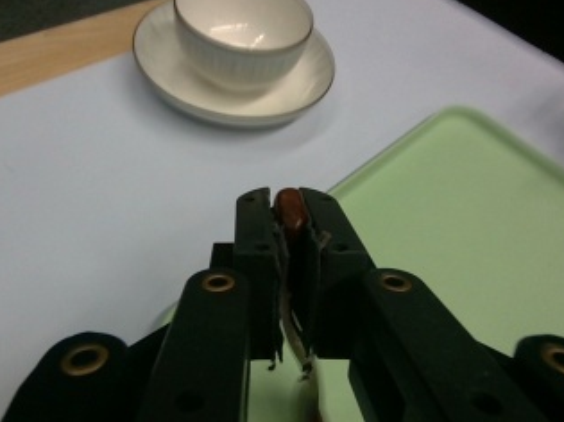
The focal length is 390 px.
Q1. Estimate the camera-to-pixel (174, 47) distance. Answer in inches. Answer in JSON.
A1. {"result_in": 13.8}

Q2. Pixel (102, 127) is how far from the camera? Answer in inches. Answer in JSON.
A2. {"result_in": 11.9}

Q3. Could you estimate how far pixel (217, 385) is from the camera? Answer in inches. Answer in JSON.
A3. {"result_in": 2.0}

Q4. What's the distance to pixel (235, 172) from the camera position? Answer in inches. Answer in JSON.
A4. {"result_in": 12.2}

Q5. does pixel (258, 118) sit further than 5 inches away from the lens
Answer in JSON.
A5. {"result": true}

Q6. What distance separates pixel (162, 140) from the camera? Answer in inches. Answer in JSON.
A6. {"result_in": 12.2}

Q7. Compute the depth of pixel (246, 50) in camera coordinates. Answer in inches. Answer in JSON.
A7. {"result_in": 11.1}

